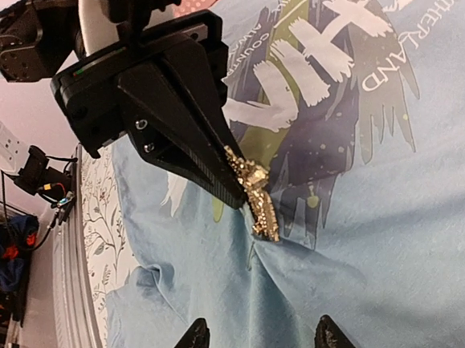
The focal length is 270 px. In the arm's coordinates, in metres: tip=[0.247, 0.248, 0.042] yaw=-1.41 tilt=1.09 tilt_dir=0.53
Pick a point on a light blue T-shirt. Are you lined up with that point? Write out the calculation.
Light blue T-shirt: at (372, 102)
Spot straight below the gripper: (303, 328)
Error right in the picture ~ 0.059 m
Error up in the picture ~ 0.117 m
Picture right, in the arm's axes = (cos(yaw), sin(yaw)) = (cos(-1.41), sin(-1.41)) = (0.160, -0.987)
Picture up, in the arm's axes = (-sin(yaw), cos(yaw)) = (0.987, 0.160)
Move = error right * picture right + error up * picture up = 0.059 * (0.160, -0.987) + 0.117 * (0.987, 0.160) = (0.125, -0.040) m
New position = tip + move = (0.247, 0.248) + (0.125, -0.040) = (0.372, 0.208) m
Length of the move = sqrt(0.125**2 + (-0.040)**2) = 0.131 m
Lined up (within 0.02 m)? 0.131 >= 0.02, so no
